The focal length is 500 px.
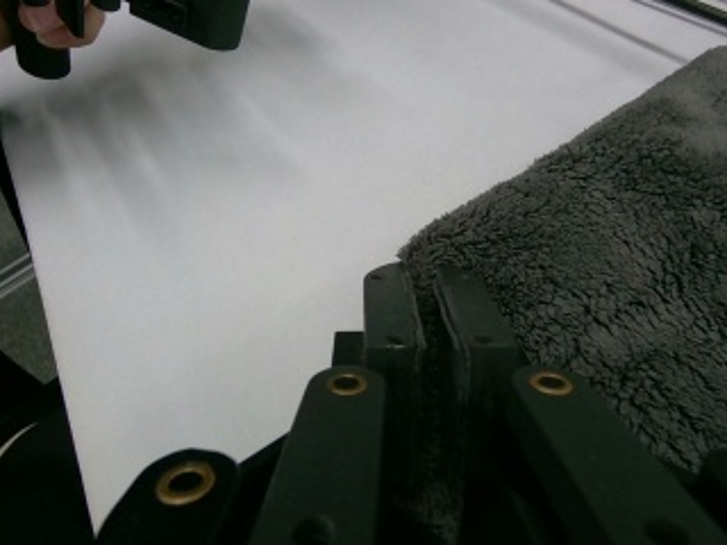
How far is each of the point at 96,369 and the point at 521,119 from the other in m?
0.188

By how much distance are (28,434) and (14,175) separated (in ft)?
0.442

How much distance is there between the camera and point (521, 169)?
7.20 inches

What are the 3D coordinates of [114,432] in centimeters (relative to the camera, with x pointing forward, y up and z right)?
(16.5, -5.3, -8.2)

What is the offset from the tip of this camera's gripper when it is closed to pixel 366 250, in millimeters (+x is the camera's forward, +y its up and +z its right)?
(68, 14, -10)

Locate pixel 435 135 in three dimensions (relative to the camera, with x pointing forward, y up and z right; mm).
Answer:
(203, 57, 30)

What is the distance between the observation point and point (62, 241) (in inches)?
8.77

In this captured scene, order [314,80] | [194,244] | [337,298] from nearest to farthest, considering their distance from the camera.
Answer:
1. [337,298]
2. [194,244]
3. [314,80]

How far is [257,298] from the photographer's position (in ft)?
0.592

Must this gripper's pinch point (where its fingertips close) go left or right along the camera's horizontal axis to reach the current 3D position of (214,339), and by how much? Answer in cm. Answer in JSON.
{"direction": "left", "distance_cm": 6.4}

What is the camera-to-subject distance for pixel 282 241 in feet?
0.631

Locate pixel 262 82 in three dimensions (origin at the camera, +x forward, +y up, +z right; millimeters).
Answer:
(253, 97, -51)

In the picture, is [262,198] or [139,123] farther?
[139,123]

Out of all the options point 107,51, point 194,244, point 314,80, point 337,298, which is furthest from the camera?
point 107,51

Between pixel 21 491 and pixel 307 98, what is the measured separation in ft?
0.748

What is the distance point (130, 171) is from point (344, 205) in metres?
0.115

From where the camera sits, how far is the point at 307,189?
0.204m

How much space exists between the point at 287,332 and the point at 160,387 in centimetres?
4.8

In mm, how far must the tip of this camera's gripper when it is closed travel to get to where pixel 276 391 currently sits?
69

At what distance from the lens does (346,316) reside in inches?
6.59

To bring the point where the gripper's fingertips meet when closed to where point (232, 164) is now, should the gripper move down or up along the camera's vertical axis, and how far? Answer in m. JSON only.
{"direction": "up", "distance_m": 0.055}

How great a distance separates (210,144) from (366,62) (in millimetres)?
86

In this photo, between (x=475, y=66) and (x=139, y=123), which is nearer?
(x=475, y=66)

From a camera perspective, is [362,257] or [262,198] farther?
[262,198]

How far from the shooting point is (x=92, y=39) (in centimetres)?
25.7

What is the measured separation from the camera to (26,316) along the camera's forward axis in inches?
40.94

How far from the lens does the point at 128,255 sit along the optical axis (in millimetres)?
208
